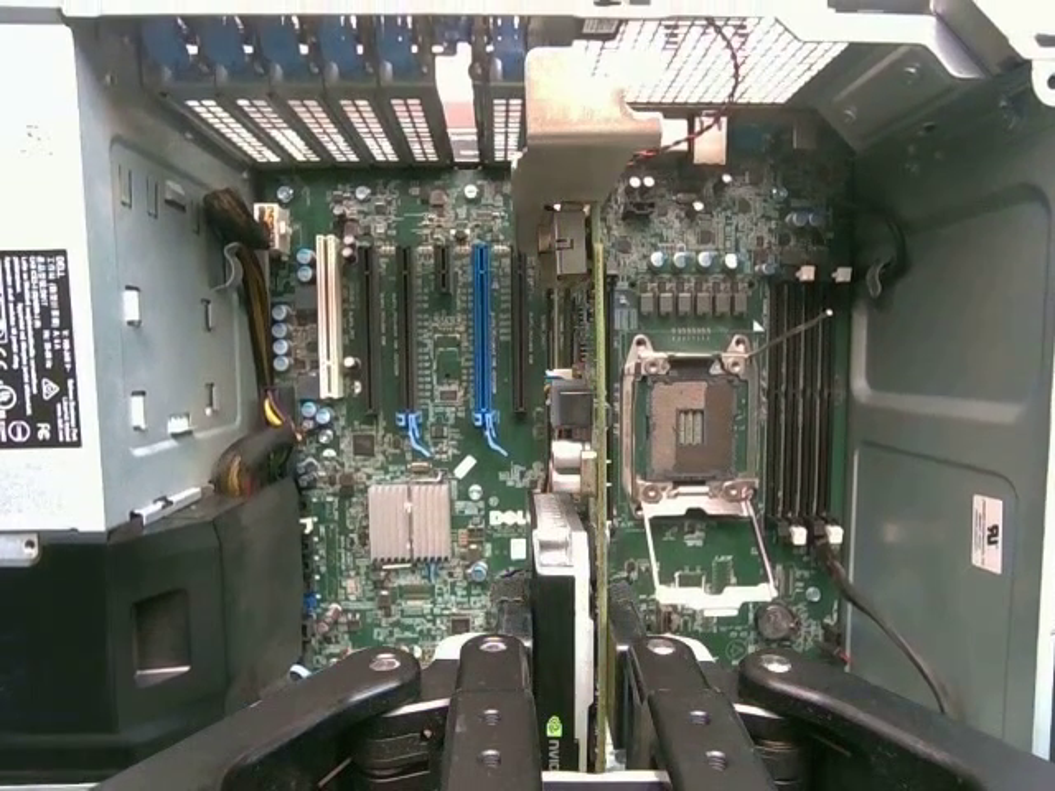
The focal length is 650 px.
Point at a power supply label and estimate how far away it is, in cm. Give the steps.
Position in the image: (38, 363)
Opposite edges: (41, 251), (41, 447)
Size in the image = 447 − 251 = 196 px
Actual size ≈ 6.4 cm
Distance from the camera = focal length × actual size / size in the image = 650 × 6.4 / 196 = 21.2 cm
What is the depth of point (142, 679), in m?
0.229
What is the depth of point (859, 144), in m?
0.303
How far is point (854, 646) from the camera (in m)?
0.367
